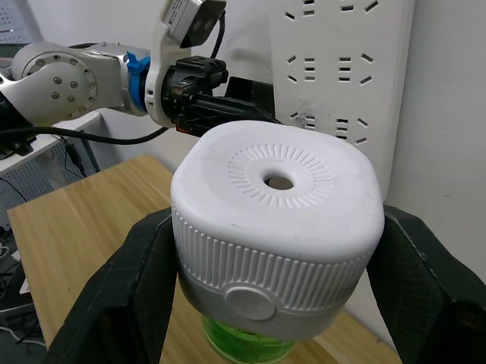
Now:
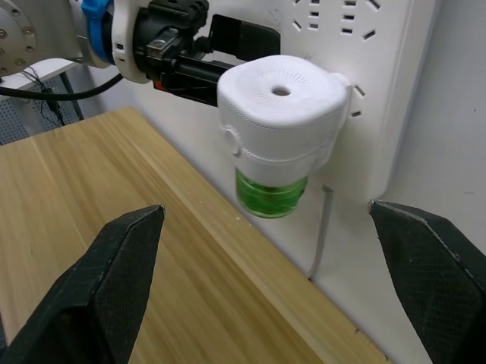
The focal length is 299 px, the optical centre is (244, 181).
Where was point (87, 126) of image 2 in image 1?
[110, 174]
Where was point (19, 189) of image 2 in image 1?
[54, 235]
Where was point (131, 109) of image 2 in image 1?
[148, 156]
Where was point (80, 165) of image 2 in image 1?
[106, 209]
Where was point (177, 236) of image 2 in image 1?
hidden
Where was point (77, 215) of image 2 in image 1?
[107, 254]
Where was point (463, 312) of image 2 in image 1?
on the gripper
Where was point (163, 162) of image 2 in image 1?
hidden
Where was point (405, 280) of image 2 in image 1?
on the gripper
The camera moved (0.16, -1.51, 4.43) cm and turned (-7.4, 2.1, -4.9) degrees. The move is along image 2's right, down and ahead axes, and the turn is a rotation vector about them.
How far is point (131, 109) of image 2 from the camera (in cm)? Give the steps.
In image 1: (148, 156)
Lens distortion: small
Without the rotation = (148, 156) rotated by (7.4, -2.1, 4.9) degrees = (138, 107)
Parallax in x = 138 - 131 = 7 px, too small to triangulate
Depth by eye ≈ 66.2 cm
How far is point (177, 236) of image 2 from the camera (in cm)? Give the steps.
In image 1: hidden, so can't triangulate
Depth by eye ≈ 40.9 cm
